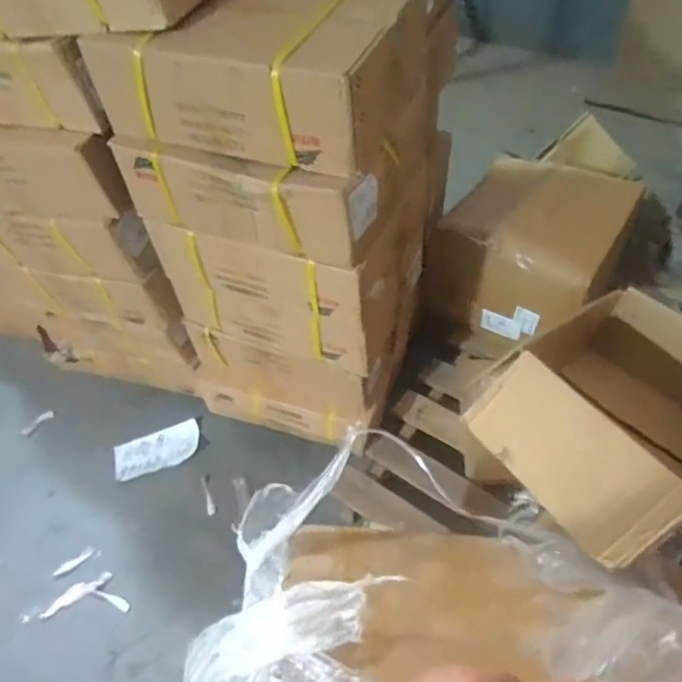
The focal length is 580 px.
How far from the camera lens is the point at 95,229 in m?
1.136

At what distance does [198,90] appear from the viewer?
86.2cm

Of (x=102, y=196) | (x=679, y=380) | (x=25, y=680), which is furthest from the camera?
(x=25, y=680)

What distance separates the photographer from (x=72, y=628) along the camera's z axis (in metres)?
1.312

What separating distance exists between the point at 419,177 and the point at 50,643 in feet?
4.143

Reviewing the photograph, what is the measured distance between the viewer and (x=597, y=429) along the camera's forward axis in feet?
2.092

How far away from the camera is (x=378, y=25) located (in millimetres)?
815

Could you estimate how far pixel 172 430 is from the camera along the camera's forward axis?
1592 mm

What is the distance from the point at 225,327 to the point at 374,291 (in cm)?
38.0

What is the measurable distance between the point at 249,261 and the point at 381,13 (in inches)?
17.89

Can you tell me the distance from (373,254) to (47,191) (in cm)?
66.6

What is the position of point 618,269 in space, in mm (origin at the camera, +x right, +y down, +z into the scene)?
(884, -229, 1839)

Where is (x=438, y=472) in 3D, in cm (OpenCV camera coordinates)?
(23.0, 30.9, 137.9)

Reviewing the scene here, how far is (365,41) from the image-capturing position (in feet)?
2.595

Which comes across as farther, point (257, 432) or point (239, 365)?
point (257, 432)

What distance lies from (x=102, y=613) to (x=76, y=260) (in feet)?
2.585

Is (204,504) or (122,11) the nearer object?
(122,11)

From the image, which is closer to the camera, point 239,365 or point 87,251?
point 87,251

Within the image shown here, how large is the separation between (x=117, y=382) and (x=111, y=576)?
51.9 centimetres

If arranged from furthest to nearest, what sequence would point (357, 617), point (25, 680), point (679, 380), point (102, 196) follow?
point (25, 680) → point (102, 196) → point (679, 380) → point (357, 617)

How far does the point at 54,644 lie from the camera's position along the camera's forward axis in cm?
129.5

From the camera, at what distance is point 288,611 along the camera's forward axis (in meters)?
0.530

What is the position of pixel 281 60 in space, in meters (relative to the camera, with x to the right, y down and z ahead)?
(-0.082, -0.386, 0.785)
